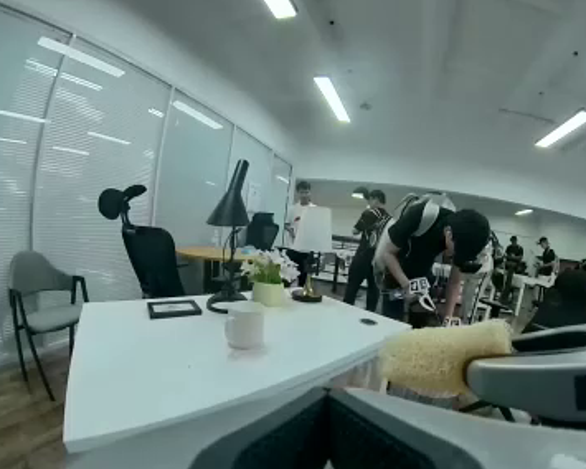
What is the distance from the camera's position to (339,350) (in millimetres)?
556

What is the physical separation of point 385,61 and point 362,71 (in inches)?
14.92

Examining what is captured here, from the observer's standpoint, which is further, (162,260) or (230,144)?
(230,144)

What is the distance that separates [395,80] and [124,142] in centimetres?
354.7

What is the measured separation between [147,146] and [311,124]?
330.7cm

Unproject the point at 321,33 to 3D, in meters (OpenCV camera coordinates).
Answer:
(0.287, -2.537, 2.731)

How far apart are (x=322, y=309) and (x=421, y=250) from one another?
0.661 metres

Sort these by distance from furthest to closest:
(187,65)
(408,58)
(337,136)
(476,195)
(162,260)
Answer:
(337,136) → (476,195) → (408,58) → (187,65) → (162,260)

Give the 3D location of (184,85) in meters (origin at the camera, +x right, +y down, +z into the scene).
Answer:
(-1.185, -1.614, 2.453)

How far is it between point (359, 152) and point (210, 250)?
329.1 centimetres

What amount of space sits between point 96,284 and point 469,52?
4.715 metres

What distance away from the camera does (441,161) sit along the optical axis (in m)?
3.930

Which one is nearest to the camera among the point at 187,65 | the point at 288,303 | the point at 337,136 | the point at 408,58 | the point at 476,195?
the point at 288,303

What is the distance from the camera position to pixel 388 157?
14.035 feet

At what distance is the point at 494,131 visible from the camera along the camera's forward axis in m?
3.504

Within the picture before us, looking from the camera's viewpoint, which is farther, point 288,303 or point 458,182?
point 458,182

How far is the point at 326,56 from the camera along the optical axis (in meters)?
3.102

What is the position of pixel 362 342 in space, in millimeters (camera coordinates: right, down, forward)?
(183, 289, 608)

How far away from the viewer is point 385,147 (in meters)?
4.301

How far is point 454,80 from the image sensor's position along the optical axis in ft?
9.564

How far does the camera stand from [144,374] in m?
0.385

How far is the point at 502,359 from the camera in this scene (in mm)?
105
